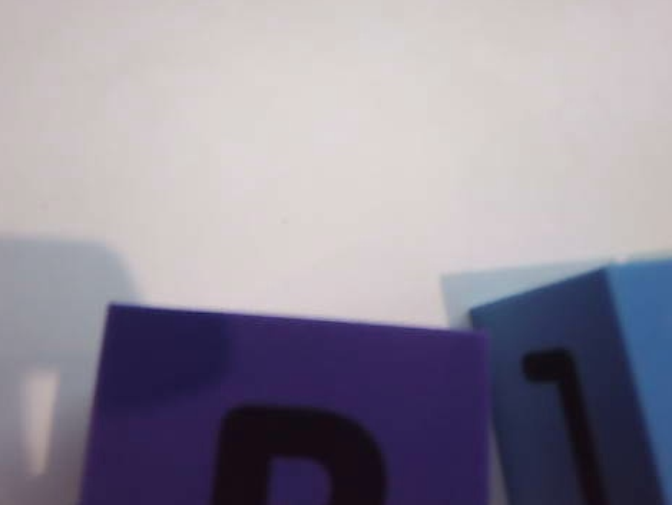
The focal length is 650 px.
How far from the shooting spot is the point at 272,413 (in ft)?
0.27

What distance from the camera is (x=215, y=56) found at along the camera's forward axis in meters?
0.15

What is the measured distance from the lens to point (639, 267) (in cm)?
11.2

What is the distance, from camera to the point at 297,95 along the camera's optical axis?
15.8cm

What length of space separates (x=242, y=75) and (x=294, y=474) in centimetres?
10.3

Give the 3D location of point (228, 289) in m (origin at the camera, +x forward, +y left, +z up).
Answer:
(0.142, 0.023, -0.008)

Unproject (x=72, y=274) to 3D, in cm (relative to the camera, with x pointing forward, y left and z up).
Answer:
(13.4, 5.4, -0.5)

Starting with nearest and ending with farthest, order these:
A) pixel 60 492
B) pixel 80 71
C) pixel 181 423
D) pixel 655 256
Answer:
pixel 181 423, pixel 60 492, pixel 80 71, pixel 655 256

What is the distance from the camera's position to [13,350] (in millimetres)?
128

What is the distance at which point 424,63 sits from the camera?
0.17 meters

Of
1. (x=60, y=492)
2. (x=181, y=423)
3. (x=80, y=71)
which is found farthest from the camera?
(x=80, y=71)

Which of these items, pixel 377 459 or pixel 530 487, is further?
pixel 530 487

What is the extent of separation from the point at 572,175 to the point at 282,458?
12.6cm

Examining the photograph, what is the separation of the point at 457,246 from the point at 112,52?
0.09 metres

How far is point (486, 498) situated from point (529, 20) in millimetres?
144

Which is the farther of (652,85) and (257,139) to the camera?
(652,85)

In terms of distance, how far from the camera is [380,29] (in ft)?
0.56

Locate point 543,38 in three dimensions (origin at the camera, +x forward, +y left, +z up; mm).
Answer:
(184, -59, 61)

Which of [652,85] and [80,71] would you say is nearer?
[80,71]

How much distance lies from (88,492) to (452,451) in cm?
4.5

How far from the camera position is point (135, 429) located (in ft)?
0.27

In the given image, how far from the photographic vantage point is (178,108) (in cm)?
14.9
